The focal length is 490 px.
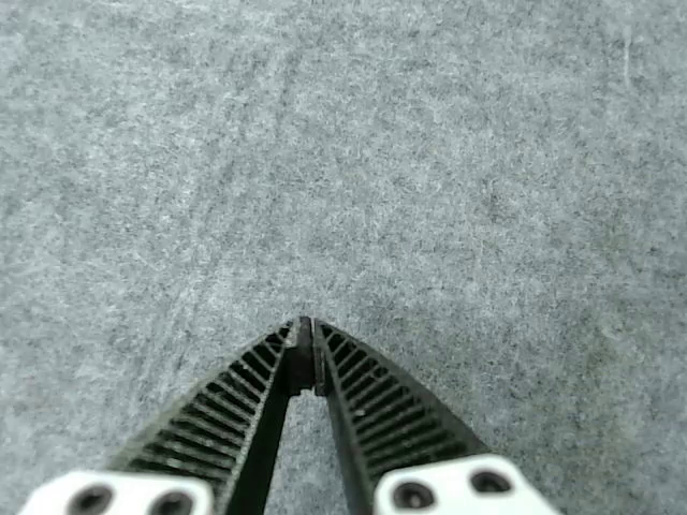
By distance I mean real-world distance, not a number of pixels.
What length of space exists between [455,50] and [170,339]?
0.443ft

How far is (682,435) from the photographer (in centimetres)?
13.5

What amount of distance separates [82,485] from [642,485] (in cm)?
13.9

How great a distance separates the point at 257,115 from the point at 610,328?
13.0 centimetres

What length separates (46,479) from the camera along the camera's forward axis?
14.6cm

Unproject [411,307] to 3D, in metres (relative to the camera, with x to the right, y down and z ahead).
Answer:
(0.025, 0.017, 0.149)

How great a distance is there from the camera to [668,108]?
15.8 centimetres

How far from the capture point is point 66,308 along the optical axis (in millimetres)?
158

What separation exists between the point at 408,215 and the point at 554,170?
0.048 meters

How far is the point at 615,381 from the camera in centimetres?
13.9

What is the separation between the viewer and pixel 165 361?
0.151m

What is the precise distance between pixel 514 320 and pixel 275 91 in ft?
0.358

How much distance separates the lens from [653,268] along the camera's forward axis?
146mm

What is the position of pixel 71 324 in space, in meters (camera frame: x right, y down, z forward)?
(-0.083, 0.023, 0.156)

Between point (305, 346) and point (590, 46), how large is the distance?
5.48 inches

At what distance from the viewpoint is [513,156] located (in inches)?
6.22

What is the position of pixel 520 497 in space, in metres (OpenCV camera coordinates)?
(0.027, 0.035, 0.070)

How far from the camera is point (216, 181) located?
0.539 feet
